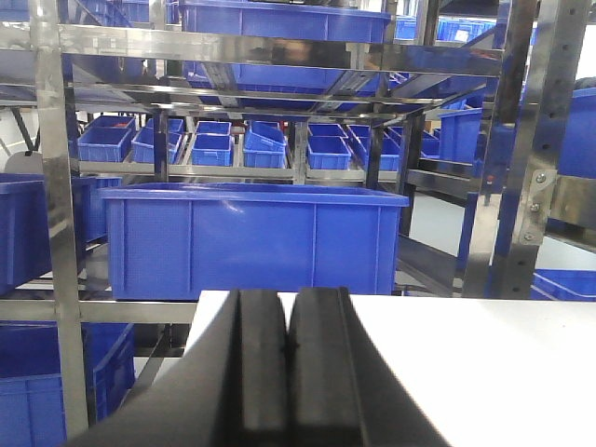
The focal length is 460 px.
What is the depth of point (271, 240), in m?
0.70
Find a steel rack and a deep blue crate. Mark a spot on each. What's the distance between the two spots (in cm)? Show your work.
Steel rack: at (57, 186), depth ≈ 67.0 cm
Deep blue crate: at (252, 237), depth ≈ 69.9 cm
Offset in the image plane ≈ 28.9 cm
Depth offset = 69.9 − 67.0 = 2.9 cm
Total distance = √(offset in the image plane² + depth offset²) = √(28.9² + 2.9²) = 29.0 cm
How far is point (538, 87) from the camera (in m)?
0.70
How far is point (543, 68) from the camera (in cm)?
69.4
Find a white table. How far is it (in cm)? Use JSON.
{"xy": [465, 362], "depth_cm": 50.6}
